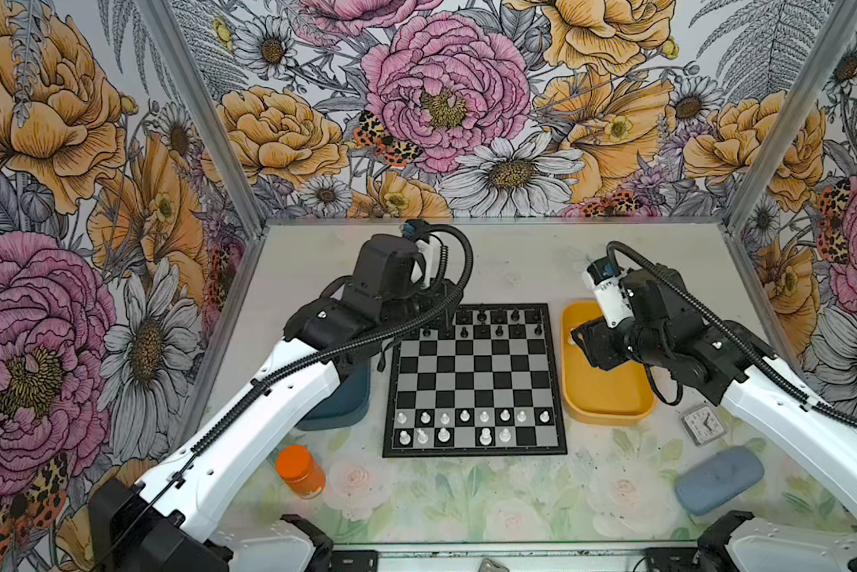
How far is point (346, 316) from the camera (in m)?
0.531
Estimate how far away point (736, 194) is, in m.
1.224
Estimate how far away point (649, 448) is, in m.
0.884
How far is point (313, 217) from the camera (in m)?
1.276
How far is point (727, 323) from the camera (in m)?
0.565
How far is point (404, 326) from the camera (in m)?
0.515
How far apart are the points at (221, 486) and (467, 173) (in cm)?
86.9
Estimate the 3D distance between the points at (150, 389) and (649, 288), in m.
0.839
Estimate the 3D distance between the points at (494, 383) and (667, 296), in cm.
44.7
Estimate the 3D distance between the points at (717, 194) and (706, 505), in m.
0.739
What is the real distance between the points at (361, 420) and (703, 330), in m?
0.604
